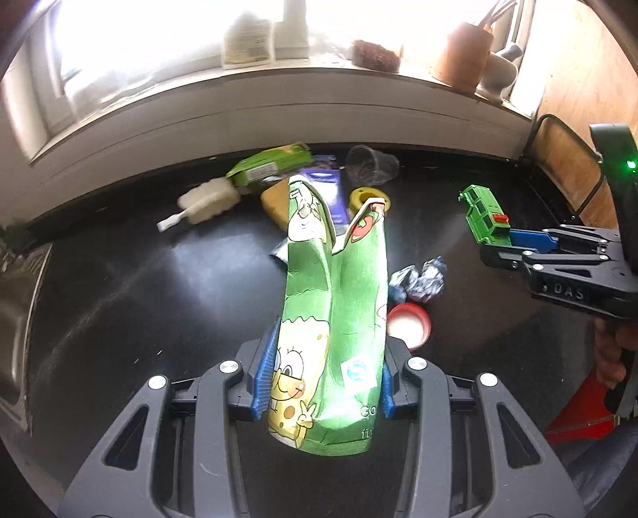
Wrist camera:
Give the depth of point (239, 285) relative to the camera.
26.3cm
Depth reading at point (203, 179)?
35.9cm
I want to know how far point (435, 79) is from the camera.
30.5cm
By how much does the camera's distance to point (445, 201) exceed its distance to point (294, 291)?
27.0cm
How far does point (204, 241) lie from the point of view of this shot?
29.4cm
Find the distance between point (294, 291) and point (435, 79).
44.2cm
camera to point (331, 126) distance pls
34.9cm
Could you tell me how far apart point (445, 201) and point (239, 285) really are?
35.0cm
